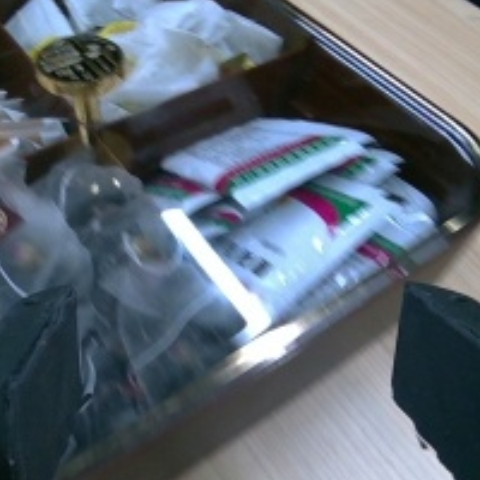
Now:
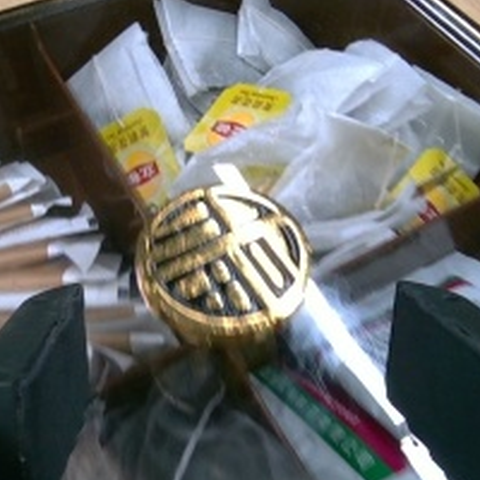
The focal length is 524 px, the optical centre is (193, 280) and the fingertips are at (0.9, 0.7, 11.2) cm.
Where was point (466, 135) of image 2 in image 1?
[258, 45]
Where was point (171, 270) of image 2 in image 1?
[52, 67]
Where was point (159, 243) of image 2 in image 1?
[48, 57]
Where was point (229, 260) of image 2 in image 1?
[83, 63]
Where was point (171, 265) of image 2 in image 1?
[53, 65]
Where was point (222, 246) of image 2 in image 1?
[80, 59]
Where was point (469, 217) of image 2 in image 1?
[253, 83]
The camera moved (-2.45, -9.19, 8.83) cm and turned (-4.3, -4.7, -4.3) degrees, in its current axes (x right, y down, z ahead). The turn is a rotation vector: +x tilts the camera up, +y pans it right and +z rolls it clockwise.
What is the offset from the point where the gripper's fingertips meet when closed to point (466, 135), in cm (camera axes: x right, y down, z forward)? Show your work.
Same point in image 1: (258, 45)
Lens distortion: small
Corrected for the turn = (258, 45) rotated by (4.3, 4.7, 4.3) degrees = (326, 0)
Disparity in x = 326 - 466 = -140 px
Pixels from centre = 326 - 193 = 133 px
Depth = (focal length * move right - pixels from centre * move ahead) / disparity = (524 * (-2.45) - 133 * 8.83) / (-140) = (-1283.8 - 1174.39) / (-140) = -2458.19 / (-140) = 17.6 cm
Right of the camera = (x - centre x) * depth / focal length = (466 - 193) * 17.6 / 524 = 9.2 cm
Down from the camera = (y - centre y) * depth / focal length = (135 - 280) * 17.6 / 524 = -4.9 cm
Offset = (right, down, depth) - fingertips = (9.2, -4.9, 17.6) - (0.9, 0.7, 11.2) = (8.3, -5.6, 6.4) cm
Between the fingers? no
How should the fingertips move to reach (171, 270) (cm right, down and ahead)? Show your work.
Same point in image 1: (52, 67)
Lens distortion: small
Corrected for the turn = (52, 67) rotated by (4.3, 4.7, 4.3) degrees = (111, 15)
Disparity in y = 15 - 270 = -255 px
Pixels from centre = 15 - 280 = -265 px
Depth = (focal length * move down - pixels from centre * move ahead) / disparity = (524 * (-9.19) - (-265) * 8.83) / (-255) = (-4815.56 - (-2339.95)) / (-255) = -2475.61 / (-255) = 9.7 cm
Right of the camera = (x - centre x) * depth / focal length = (171 - 193) * 9.7 / 524 = -0.4 cm
Down from the camera = (y - centre y) * depth / focal length = (270 - 280) * 9.7 / 524 = -0.2 cm
Offset = (right, down, depth) - fingertips = (-0.4, -0.2, 9.7) - (0.9, 0.7, 11.2) = (-1.3, -0.9, -1.5) cm
Between the fingers? maybe
